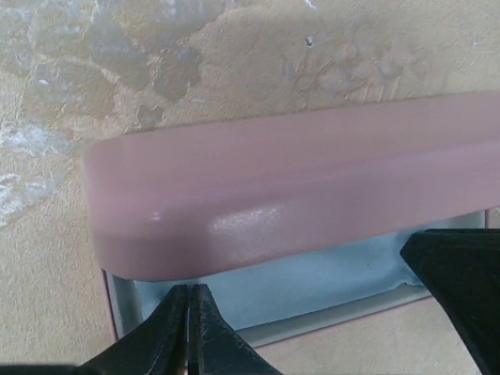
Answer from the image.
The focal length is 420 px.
Question: From the tips of the fingers, how far is it to the pink rounded oblong case at 197,201?
Answer: 78 millimeters

